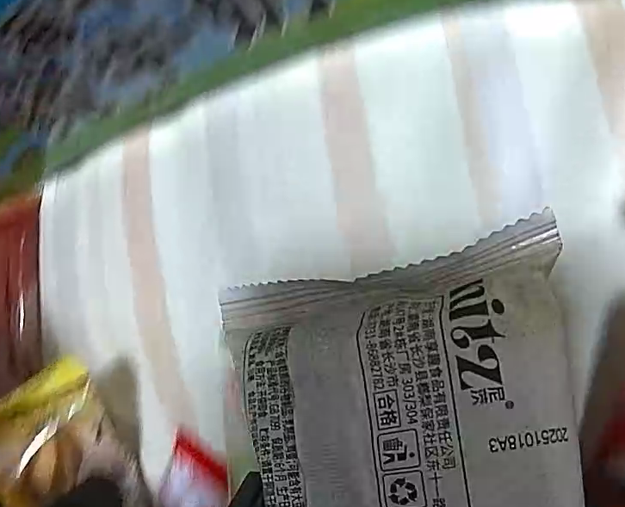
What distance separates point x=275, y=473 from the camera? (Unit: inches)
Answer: Around 3.9 inches
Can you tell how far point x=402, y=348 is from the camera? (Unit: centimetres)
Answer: Around 9.0 centimetres
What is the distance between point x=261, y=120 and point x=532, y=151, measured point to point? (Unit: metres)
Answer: Around 0.089 metres
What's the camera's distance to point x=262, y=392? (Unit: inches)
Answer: Around 4.0 inches
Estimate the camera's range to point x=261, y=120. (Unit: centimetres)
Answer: Around 17.8 centimetres
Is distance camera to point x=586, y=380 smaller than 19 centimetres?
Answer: Yep
